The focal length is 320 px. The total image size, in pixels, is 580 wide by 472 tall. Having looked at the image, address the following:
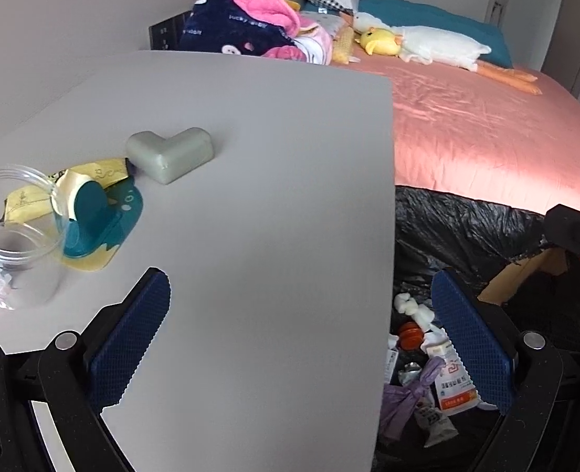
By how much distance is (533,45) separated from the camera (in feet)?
9.113

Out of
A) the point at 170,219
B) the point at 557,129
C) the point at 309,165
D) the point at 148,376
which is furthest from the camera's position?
the point at 557,129

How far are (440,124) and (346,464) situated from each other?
41.06 inches

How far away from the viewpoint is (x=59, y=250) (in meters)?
0.215

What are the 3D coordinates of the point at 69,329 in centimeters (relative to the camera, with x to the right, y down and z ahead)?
(-14.8, 6.9, 17.6)

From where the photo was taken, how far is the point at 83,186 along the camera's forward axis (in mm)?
198

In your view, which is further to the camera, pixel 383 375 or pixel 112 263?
pixel 112 263

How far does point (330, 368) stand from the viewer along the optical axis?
0.589 ft

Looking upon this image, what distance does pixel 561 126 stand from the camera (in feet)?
3.407

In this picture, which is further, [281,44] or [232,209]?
[281,44]

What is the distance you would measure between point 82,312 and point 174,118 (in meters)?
0.248

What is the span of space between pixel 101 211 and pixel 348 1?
187.9 cm

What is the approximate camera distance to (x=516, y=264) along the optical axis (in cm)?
43.0

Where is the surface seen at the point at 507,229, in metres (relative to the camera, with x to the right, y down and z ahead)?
(0.321, 0.001, 0.403)

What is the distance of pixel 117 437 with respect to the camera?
5.46 inches

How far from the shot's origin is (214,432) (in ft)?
0.493

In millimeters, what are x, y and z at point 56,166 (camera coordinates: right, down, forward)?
(-255, -65, 280)

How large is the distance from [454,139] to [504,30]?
11.984ft

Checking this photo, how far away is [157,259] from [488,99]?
1443 mm

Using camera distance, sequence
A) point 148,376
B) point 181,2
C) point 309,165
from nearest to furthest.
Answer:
point 148,376 < point 309,165 < point 181,2

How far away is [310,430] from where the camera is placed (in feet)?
0.508

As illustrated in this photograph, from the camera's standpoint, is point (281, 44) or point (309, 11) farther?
point (309, 11)

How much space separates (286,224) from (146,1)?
1.920 ft
